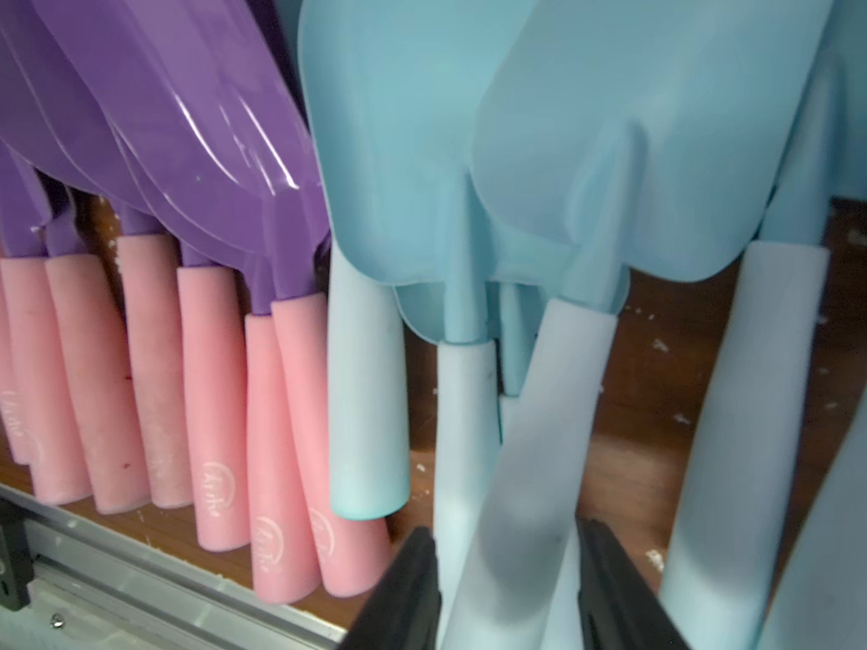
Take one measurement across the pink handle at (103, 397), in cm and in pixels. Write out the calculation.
Actual size ~ 11.2 cm
Opposite edges: (77, 255), (125, 510)
Apparent size = sqrt((125 - 77)**2 + (510 - 255)**2) = 259 px
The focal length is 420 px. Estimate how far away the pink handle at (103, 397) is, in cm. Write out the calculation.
Distance from the camera = focal length * actual size / apparent size = 420 * 11.2 / 259 = 18.2 cm
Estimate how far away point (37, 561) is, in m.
0.271
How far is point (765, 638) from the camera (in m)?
0.106
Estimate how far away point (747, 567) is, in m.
0.111
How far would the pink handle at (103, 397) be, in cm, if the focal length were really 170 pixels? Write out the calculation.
Distance from the camera = focal length * actual size / apparent size = 170 * 11.2 / 259 = 7.4 cm
